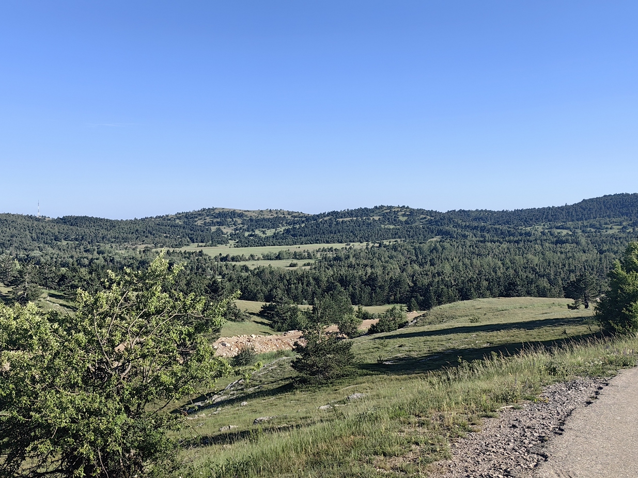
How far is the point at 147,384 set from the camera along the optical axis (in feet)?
28.9

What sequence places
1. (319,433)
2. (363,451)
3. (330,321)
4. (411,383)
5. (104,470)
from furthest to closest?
1. (330,321)
2. (411,383)
3. (319,433)
4. (363,451)
5. (104,470)

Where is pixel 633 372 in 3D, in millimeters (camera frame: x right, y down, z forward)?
(10101, 4384, 15970)

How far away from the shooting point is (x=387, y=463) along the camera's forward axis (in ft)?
29.9

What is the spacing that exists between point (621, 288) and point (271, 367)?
87.2 feet

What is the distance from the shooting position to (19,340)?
322 inches

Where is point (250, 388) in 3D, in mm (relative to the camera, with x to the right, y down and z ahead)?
(-4856, 10377, 30777)

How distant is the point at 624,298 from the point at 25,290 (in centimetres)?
7854

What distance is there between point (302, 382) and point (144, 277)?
19.4 metres

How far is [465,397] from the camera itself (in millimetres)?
13172

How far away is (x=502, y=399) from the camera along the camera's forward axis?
13.0m

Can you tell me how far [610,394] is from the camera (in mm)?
13370

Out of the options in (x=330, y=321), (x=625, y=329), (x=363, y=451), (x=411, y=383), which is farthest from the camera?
(x=330, y=321)

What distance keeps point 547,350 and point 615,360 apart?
28.6ft

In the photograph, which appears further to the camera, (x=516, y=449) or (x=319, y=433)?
(x=319, y=433)

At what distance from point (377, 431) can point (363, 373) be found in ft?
57.8

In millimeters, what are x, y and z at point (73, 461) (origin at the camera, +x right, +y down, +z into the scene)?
(-4917, 4449, 8462)

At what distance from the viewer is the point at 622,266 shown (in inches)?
1647

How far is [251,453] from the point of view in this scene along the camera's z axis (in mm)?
11104

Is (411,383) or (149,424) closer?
(149,424)

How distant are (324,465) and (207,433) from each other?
1038 cm

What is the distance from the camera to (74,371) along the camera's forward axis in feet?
26.4
